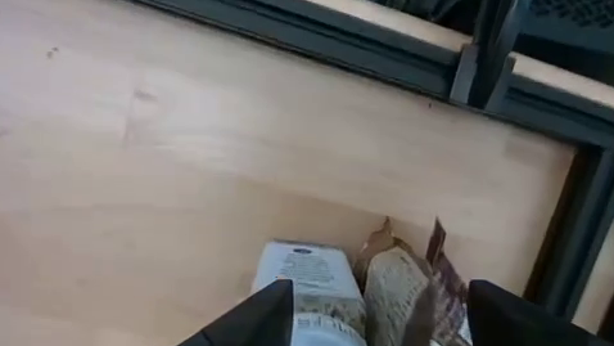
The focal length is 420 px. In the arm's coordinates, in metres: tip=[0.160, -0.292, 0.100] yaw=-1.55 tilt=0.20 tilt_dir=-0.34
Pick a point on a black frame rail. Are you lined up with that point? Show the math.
Black frame rail: at (583, 234)
Where the gripper would land: (346, 223)
Offset right in the picture ≈ 0.122 m
Offset up in the picture ≈ -0.005 m
Picture right, in the arm's axes = (cos(yaw), sin(yaw)) = (cos(-1.55), sin(-1.55)) = (0.021, -1.000)
Picture up, in the arm's axes = (-sin(yaw), cos(yaw)) = (1.000, 0.021)
Move = offset right * picture right + offset up * picture up = 0.122 * (0.021, -1.000) + (-0.005) * (1.000, 0.021) = (-0.002, -0.122) m
New position = tip + move = (0.160, -0.292) + (-0.002, -0.122) = (0.158, -0.414) m
Length of the move = sqrt((-0.002)^2 + (-0.122)^2) = 0.122 m
Lined up (within 0.02 m)? 0.122 >= 0.02, so no
